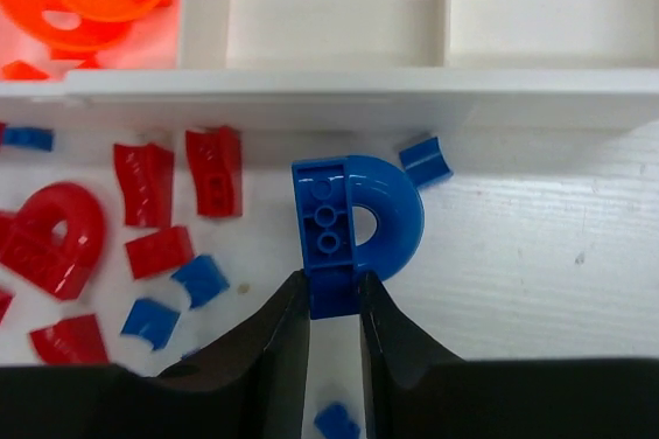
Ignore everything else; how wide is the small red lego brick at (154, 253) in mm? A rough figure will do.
15 mm
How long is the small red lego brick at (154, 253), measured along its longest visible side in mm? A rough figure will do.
25 mm
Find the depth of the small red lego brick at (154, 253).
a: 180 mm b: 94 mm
a
